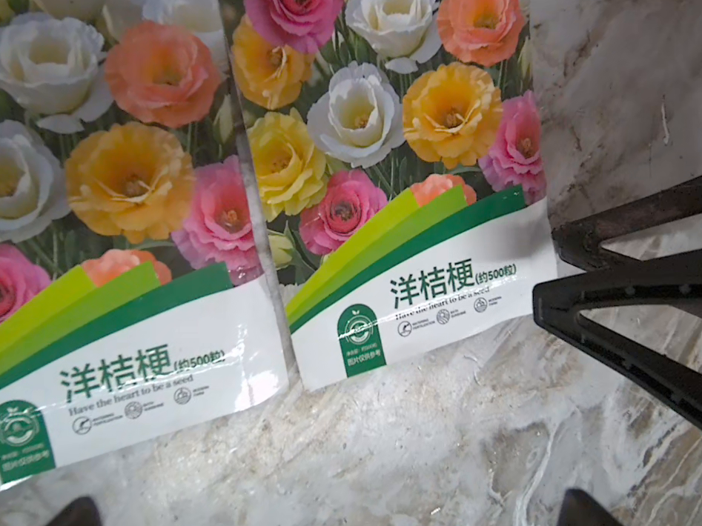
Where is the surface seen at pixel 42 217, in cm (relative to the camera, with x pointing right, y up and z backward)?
(-9.5, 1.3, -15.0)

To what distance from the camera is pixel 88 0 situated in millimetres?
143

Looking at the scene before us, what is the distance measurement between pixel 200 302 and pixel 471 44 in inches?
5.16

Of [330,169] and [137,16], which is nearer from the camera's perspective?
[137,16]

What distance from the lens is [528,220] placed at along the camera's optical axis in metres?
0.205

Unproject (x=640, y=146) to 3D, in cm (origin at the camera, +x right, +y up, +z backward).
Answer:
(12.4, 4.7, -21.7)

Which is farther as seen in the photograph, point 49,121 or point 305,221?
point 305,221

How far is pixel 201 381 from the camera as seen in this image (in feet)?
0.572

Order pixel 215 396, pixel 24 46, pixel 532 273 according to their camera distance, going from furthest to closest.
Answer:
pixel 532 273
pixel 215 396
pixel 24 46

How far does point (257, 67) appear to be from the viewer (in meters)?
0.163

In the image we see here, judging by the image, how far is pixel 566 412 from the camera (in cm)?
23.2

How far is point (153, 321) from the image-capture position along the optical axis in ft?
0.545

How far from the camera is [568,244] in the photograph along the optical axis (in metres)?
0.207

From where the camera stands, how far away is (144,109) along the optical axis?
15.3 cm

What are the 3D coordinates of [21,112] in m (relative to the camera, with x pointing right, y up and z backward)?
(-0.098, 0.042, -0.143)

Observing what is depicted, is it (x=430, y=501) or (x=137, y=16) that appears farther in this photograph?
(x=430, y=501)

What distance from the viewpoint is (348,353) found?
0.190 metres

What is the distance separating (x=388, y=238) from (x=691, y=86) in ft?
0.498

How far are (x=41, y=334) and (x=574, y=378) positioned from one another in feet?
0.698

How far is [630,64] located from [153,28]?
187 millimetres

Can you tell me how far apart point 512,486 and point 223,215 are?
170 mm

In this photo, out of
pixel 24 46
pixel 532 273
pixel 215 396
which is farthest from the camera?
pixel 532 273

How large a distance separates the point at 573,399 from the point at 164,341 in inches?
7.00
